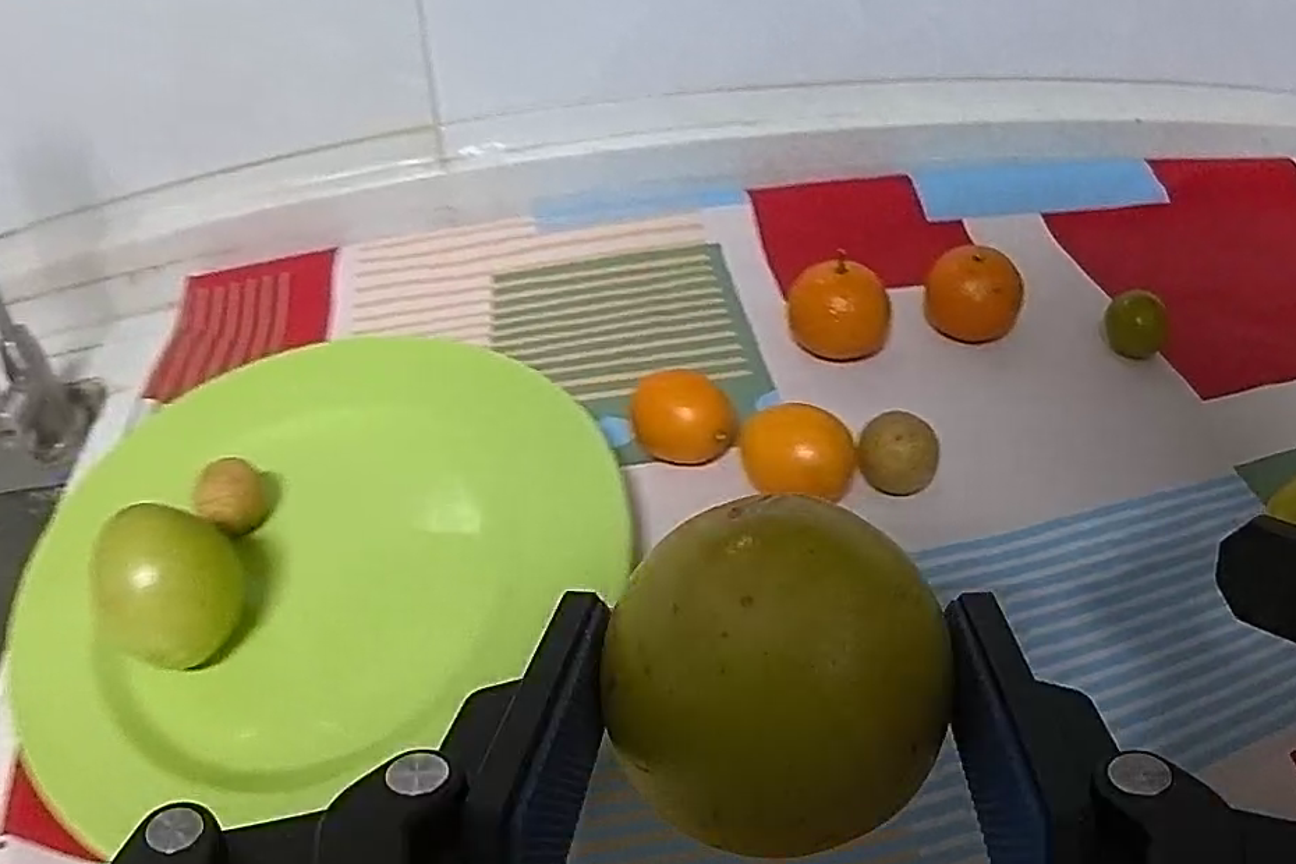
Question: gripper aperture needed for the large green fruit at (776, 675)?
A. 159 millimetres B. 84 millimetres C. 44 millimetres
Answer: C

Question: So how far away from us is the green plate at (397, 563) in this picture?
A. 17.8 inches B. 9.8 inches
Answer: B

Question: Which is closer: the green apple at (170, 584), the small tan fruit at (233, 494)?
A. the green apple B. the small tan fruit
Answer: A

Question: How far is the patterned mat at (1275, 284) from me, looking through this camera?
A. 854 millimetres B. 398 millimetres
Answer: B

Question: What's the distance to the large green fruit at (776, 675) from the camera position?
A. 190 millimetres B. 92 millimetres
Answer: B

